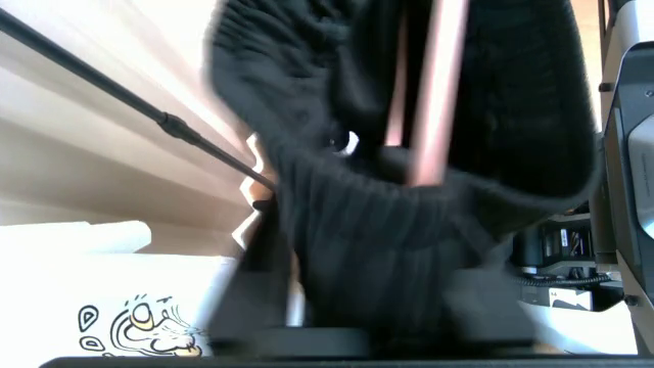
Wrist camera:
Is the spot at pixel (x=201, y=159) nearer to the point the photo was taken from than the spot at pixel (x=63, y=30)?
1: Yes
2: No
2
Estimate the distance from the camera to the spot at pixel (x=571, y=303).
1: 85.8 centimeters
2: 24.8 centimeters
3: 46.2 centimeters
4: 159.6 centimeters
1
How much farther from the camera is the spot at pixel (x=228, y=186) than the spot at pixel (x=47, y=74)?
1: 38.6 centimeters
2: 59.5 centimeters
2
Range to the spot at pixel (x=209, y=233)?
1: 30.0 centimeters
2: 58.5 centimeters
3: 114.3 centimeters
3
